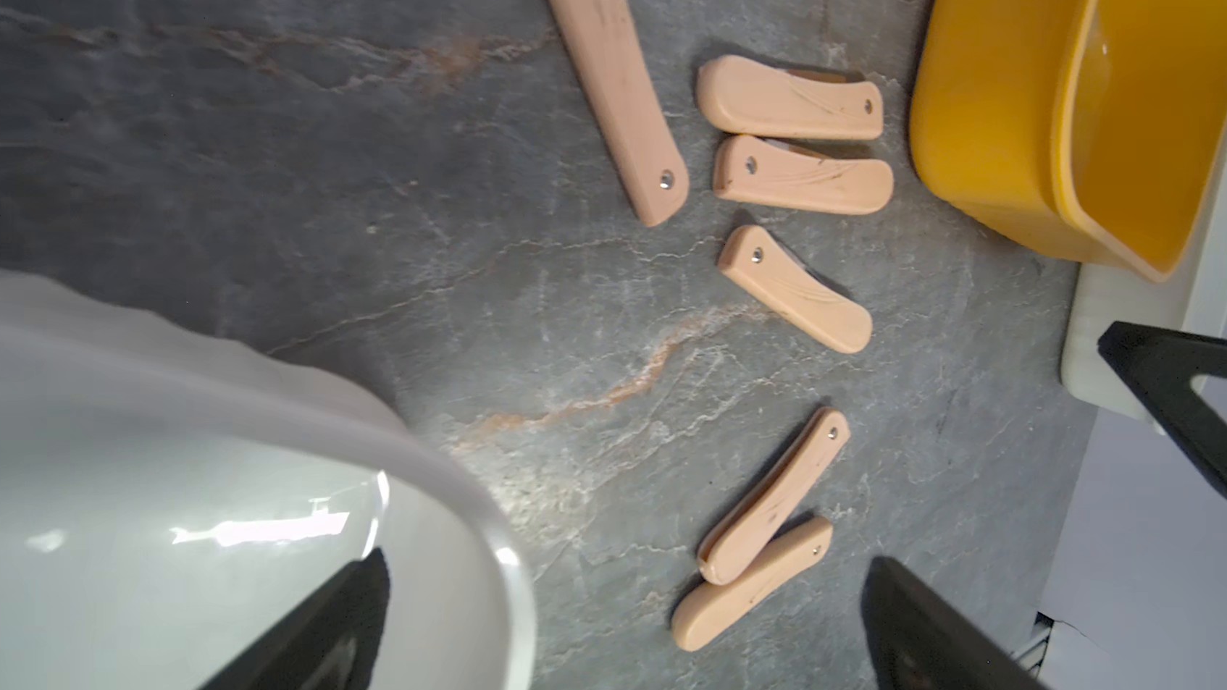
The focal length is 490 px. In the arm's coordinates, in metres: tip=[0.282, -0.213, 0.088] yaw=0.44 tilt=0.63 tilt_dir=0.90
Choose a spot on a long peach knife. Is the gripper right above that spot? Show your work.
Long peach knife: pixel (601, 50)
Going straight down, the gripper lands at: (485, 444)
Gap right in the picture ≈ 0.035 m
Gap up in the picture ≈ 0.109 m
Picture right, in the arm's axes = (cos(yaw), sin(yaw)) = (cos(0.44), sin(0.44)) = (0.905, 0.426)
Picture up, in the arm's axes = (-sin(yaw), cos(yaw)) = (-0.426, 0.905)
Move = gap right × picture right + gap up × picture up = 0.035 × (0.905, 0.426) + 0.109 × (-0.426, 0.905) = (-0.015, 0.114) m
Target = tip + move = (0.282, -0.213) + (-0.015, 0.114) = (0.267, -0.099) m
Distance to move = √((-0.015)² + 0.114²) = 0.115 m
Lined up (within 0.02 m)? 0.115 ≥ 0.02, so no
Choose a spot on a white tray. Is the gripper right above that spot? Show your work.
White tray: pixel (133, 486)
Going straight down, the gripper lands at: (485, 444)
Gap right in the picture ≈ -0.081 m
Gap up in the picture ≈ 0.011 m (measured parallel to the ground, though from here the point appears below the landing spot)
Picture right, in the arm's axes = (cos(yaw), sin(yaw)) = (cos(0.44), sin(0.44)) = (0.905, 0.426)
Picture up, in the arm's axes = (-sin(yaw), cos(yaw)) = (-0.426, 0.905)
Move = gap right × picture right + gap up × picture up = -0.081 × (0.905, 0.426) + 0.011 × (-0.426, 0.905) = (-0.078, -0.025) m
Target = tip + move = (0.282, -0.213) + (-0.078, -0.025) = (0.204, -0.238) m
Distance to move = √((-0.078)² + (-0.025)²) = 0.082 m
Lined up (within 0.02 m)? 0.082 ≥ 0.02, so no
